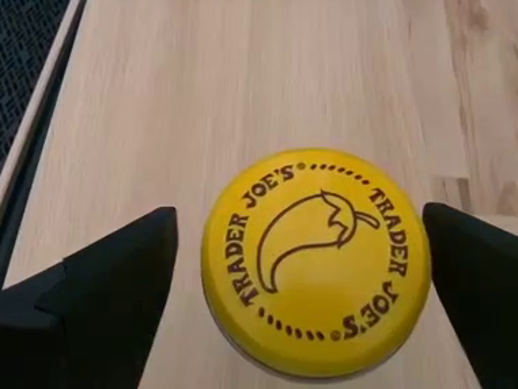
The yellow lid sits 2.5 cm from the gripper's fingertips.
